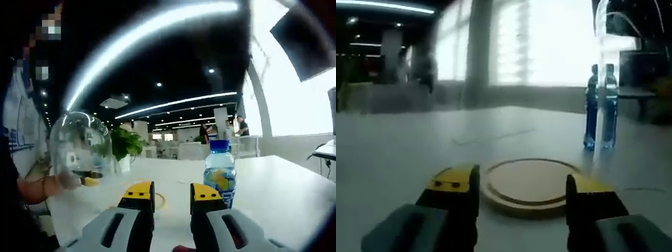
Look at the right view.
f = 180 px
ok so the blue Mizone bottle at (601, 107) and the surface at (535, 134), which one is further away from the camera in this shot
surface at (535, 134)
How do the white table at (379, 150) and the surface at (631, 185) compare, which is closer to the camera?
surface at (631, 185)
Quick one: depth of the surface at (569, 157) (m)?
0.402
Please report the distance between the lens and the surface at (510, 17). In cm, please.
194.6
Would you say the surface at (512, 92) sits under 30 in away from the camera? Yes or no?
no
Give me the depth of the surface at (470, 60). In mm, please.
2732
